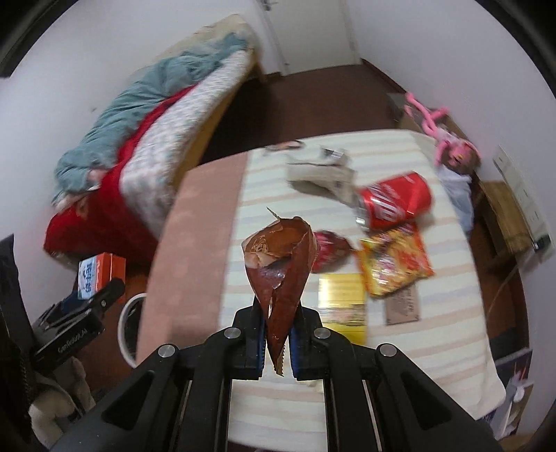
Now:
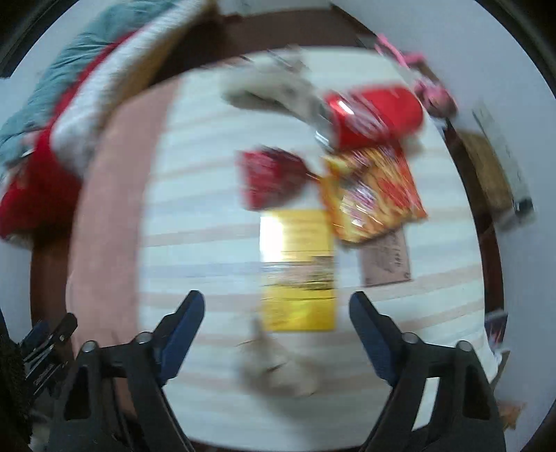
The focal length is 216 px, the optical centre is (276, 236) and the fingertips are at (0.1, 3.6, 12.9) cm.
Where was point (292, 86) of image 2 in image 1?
[339, 181]
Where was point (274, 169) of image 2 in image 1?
[327, 246]
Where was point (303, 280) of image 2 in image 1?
[344, 319]
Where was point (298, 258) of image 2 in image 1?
[341, 305]
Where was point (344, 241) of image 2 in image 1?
[372, 294]
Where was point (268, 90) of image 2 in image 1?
[322, 182]
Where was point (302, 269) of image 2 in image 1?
[343, 312]
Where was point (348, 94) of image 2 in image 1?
[378, 185]
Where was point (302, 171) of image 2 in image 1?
[346, 247]
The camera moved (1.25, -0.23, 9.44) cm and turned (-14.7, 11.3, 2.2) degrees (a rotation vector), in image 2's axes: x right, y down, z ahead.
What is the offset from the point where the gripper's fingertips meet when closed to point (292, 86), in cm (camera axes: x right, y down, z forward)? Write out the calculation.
Same point in image 1: (339, 181)
Lens distortion: too large to triangulate
Depth by eye ≈ 19.2 cm
Right of the camera ≈ 1.7 cm
Down from the camera ≈ -16.3 cm
From the fingertips = (right, down, depth) - fingertips = (1.7, -16.3, 19.2) - (0.1, 3.6, 12.9) = (1.6, -19.9, 6.3) cm
Would closing now pinch that exact spot? no
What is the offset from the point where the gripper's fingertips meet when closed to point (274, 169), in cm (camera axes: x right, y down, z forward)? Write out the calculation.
Same point in image 1: (327, 246)
Lens distortion: too large to triangulate
Depth by eye ≈ 17.2 cm
Right of the camera ≈ -0.1 cm
Down from the camera ≈ -5.5 cm
From the fingertips = (right, down, depth) - fingertips = (-0.1, -5.5, 17.2) - (0.1, 3.6, 12.9) = (-0.2, -9.1, 4.3) cm
Would closing now pinch that exact spot? no
